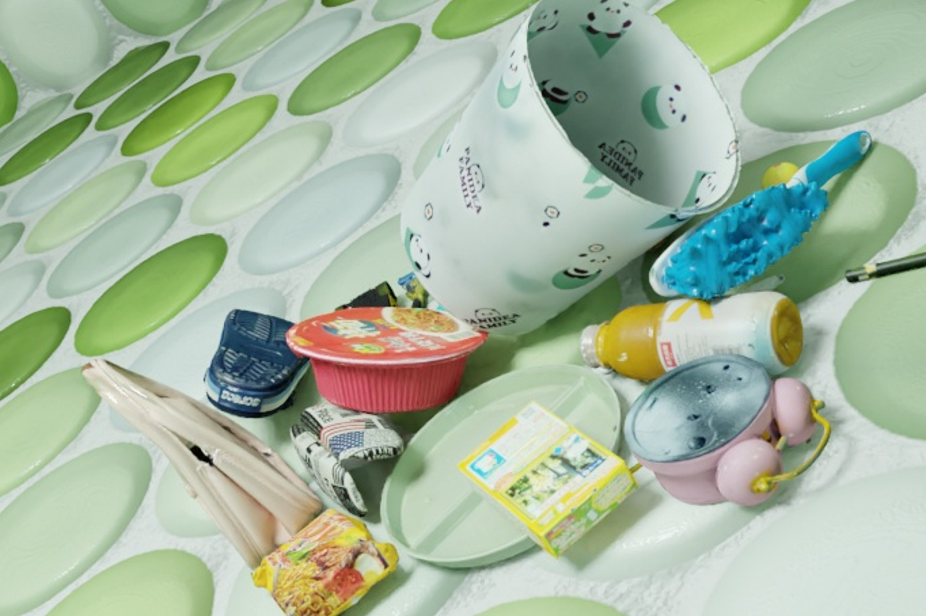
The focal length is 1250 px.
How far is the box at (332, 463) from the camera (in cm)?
115.9
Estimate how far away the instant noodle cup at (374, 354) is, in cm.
119.4
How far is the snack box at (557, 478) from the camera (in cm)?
98.3
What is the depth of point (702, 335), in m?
1.002
